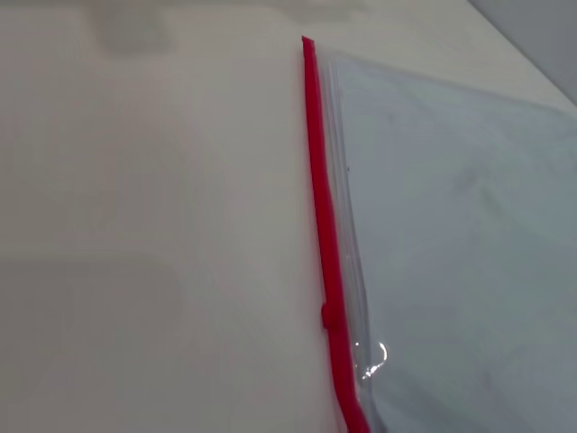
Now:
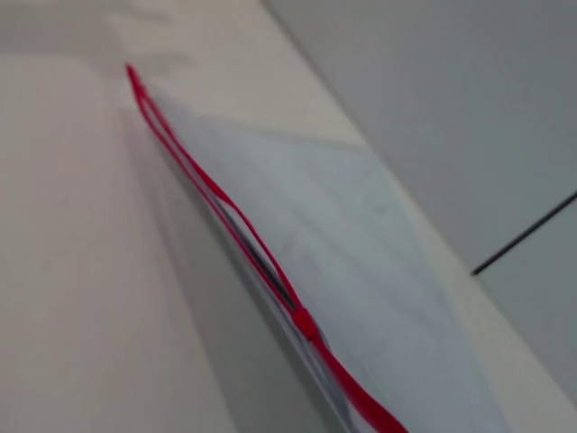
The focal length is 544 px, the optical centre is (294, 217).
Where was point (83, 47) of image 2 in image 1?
[281, 16]
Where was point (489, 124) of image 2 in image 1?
out of view
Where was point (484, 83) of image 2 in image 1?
out of view
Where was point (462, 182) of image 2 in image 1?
out of view
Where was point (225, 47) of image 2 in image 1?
[402, 14]
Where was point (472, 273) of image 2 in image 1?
out of view
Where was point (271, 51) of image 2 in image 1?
[446, 17]
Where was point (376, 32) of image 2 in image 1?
out of view
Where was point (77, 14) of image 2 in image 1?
out of view
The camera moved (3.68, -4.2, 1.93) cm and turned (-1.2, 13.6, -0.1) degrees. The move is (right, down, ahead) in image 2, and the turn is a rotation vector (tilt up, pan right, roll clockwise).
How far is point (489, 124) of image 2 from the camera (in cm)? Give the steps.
In image 1: out of view, so can't triangulate
Depth ≈ 41.2 cm
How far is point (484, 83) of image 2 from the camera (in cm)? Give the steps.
In image 1: out of view, so can't triangulate
Depth ≈ 40.8 cm
